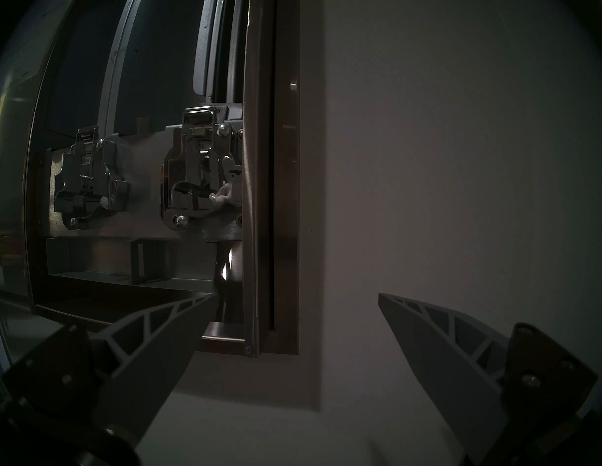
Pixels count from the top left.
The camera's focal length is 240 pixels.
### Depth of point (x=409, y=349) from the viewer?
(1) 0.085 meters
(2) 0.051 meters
1

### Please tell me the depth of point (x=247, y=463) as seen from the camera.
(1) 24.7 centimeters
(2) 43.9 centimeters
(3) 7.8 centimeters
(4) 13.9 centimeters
1

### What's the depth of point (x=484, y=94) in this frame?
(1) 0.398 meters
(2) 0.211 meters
2

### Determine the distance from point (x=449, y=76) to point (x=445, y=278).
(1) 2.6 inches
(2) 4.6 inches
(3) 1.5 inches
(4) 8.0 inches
4

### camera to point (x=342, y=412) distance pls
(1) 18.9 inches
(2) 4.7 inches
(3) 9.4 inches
3

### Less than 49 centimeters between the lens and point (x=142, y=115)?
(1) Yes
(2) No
1

